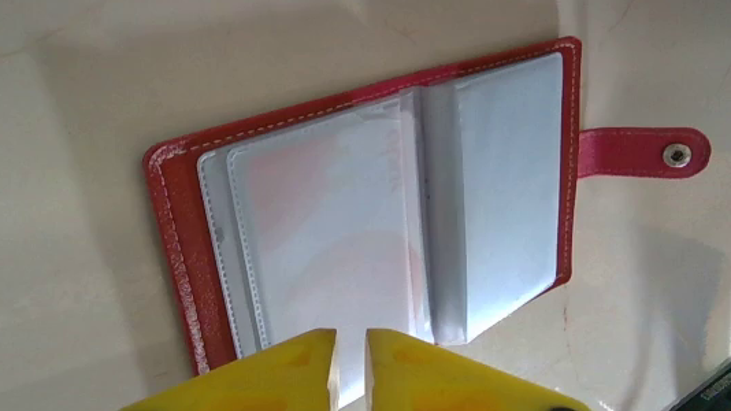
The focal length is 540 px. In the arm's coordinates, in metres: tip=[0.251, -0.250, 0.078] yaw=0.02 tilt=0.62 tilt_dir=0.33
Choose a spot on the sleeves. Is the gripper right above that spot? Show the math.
Sleeves: at (329, 225)
Going straight down, the gripper lands at: (230, 247)
Offset right in the picture ≈ 0.029 m
Offset up in the picture ≈ 0.000 m
Picture right, in the arm's axes = (cos(yaw), sin(yaw)) = (cos(0.02), sin(0.02)) = (1.000, 0.020)
Picture up, in the arm's axes = (-sin(yaw), cos(yaw)) = (-0.020, 1.000)
Move = offset right * picture right + offset up * picture up = 0.029 * (1.000, 0.020) + 0.000 * (-0.020, 1.000) = (0.029, 0.001) m
Target = tip + move = (0.251, -0.250) + (0.029, 0.001) = (0.280, -0.249) m
Distance to move = sqrt(0.029^2 + 0.001^2) = 0.029 m
Lined up (within 0.02 m)? 0.029 >= 0.02, so no
